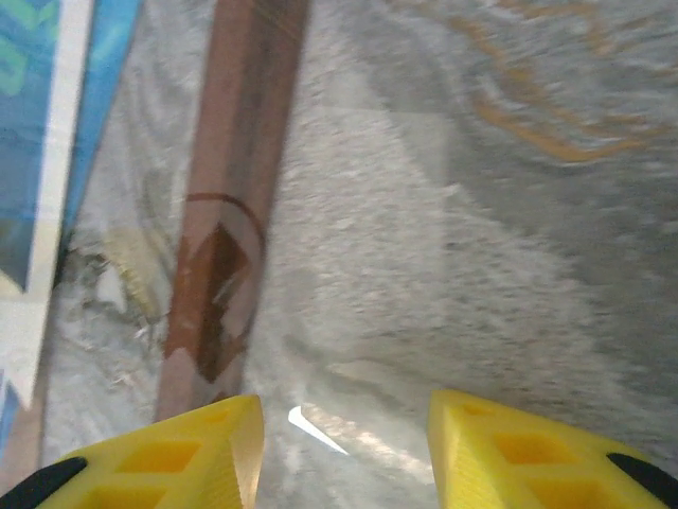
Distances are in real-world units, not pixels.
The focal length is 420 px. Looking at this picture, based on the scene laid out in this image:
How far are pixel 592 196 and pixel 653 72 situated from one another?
0.079 feet

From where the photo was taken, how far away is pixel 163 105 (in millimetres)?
148

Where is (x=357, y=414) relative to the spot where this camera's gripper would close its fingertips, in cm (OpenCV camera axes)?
(0.4, 0.7, 1.7)

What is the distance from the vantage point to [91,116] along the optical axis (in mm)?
172

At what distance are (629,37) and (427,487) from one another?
0.346ft

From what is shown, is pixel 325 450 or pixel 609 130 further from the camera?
pixel 325 450

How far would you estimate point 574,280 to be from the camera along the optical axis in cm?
8.3

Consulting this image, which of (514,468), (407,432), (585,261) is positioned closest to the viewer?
(514,468)

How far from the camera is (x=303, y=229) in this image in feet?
0.39

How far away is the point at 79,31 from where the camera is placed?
0.565ft

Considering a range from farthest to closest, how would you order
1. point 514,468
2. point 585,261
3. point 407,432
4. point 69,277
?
point 69,277
point 407,432
point 585,261
point 514,468

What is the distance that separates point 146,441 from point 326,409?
0.06 meters

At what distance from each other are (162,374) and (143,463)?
6.4cm

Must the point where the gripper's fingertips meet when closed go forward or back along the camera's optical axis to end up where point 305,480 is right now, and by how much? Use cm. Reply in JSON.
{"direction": "forward", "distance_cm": 2.6}

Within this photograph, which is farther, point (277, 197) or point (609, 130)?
point (277, 197)

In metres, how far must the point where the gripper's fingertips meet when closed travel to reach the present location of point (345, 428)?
0.02

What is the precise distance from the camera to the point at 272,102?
4.69 inches

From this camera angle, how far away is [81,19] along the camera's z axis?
171 millimetres

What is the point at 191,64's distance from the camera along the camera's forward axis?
140mm

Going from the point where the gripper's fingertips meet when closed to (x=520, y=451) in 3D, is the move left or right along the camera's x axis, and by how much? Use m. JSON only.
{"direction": "right", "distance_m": 0.031}

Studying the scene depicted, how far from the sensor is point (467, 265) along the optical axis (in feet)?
0.31

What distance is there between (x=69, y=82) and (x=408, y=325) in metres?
0.18

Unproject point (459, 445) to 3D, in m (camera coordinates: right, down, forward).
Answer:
(0.020, 0.033, 0.071)

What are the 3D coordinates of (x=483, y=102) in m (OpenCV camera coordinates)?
(0.032, -0.034, 0.091)

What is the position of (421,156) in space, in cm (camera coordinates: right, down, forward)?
(1.9, -2.4, 9.9)

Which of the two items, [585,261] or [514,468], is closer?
[514,468]

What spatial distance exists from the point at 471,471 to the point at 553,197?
0.180 ft
